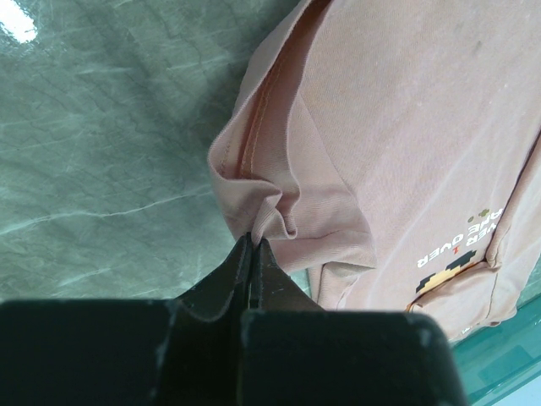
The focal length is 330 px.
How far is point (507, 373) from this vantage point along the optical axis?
0.719 metres

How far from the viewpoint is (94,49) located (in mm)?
122

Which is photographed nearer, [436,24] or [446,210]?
[436,24]

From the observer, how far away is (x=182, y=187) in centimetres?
17.3

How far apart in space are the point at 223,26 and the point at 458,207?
258mm

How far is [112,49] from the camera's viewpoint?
0.124 metres

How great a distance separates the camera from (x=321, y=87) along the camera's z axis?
0.548ft

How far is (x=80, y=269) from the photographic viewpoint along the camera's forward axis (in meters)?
0.180

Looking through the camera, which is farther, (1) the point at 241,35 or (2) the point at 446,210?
(2) the point at 446,210

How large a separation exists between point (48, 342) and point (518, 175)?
0.373 metres

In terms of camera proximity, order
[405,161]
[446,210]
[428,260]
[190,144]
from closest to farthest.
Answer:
[190,144]
[405,161]
[446,210]
[428,260]

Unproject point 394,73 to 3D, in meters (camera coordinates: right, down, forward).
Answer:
(0.068, -0.072, 0.178)

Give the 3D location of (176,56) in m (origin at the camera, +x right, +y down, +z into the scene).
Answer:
(-0.038, -0.061, 0.134)

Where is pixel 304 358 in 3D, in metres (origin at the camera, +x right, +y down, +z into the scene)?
(0.003, 0.014, 0.031)

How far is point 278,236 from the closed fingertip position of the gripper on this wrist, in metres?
0.017

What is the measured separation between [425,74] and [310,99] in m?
0.073

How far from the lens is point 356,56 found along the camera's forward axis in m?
0.163

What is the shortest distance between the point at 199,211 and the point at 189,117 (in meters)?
0.056

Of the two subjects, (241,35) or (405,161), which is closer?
(241,35)

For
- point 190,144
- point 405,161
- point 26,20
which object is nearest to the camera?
point 26,20

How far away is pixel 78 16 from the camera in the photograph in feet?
0.374

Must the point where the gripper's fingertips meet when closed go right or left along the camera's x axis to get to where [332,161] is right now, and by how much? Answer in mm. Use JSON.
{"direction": "right", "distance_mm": 44}

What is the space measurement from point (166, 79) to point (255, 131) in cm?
4.7

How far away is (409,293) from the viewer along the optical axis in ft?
1.213

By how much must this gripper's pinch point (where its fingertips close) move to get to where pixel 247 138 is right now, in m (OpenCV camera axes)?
(-0.005, -0.051, 0.014)

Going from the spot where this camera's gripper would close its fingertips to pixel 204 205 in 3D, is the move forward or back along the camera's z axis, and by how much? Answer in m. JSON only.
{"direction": "forward", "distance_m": 0.036}

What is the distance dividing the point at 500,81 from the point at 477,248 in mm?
214
